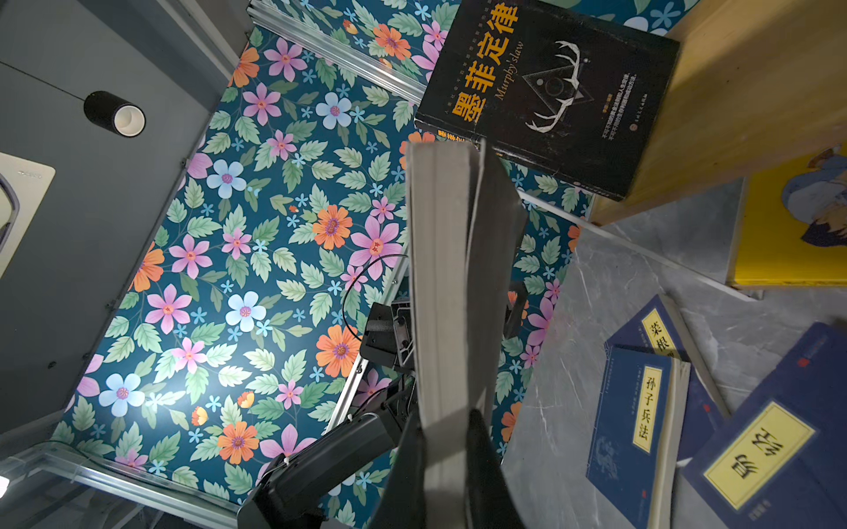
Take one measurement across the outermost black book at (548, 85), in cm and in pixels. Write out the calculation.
Real span ≈ 21.0 cm
Edges: (443, 47), (653, 123)
Span in pixels = √((653 − 443)² + (123 − 47)²) = 223 px
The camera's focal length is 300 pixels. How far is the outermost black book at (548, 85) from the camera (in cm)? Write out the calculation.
Distance = focal length × real span / span in pixels = 300 × 21.0 / 223 = 28.3 cm
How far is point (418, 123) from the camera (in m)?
0.302
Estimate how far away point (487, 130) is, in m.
0.288
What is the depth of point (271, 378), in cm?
70.3
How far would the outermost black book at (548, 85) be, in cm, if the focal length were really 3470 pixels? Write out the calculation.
Distance = focal length × real span / span in pixels = 3470 × 21.0 / 223 = 326.8 cm
